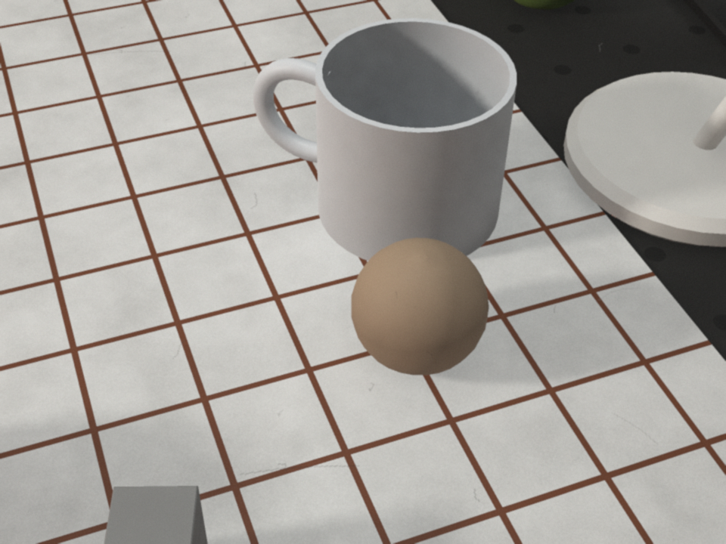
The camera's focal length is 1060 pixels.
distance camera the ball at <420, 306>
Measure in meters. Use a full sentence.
Relative to the camera, the ball at <420, 306> sits at a depth of 0.409 metres.
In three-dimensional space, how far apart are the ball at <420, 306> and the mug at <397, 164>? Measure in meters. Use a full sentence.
The mug at <397, 164> lies at a distance from the ball at <420, 306> of about 0.073 metres.
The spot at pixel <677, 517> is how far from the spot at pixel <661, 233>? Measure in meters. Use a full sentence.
The estimated distance from the spot at pixel <677, 517> to the spot at pixel <661, 233> is 0.154 metres.
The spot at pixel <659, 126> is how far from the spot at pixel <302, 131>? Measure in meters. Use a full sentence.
Going straight from the spot at pixel <302, 131> to the spot at pixel <659, 126> covers 0.186 metres.
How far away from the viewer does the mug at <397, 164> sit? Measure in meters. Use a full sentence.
The distance between the lens and the mug at <397, 164> is 0.452 metres.
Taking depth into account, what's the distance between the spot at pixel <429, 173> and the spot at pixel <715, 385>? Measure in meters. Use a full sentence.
The straight-line distance between the spot at pixel <429, 173> and the spot at pixel <715, 385> is 0.150 metres.
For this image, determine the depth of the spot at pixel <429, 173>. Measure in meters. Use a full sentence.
In camera coordinates, the spot at pixel <429, 173> has a depth of 0.455 metres.
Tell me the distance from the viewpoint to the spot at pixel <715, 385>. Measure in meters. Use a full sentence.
Seen from the camera, the spot at pixel <715, 385> lies at a depth of 0.446 metres.
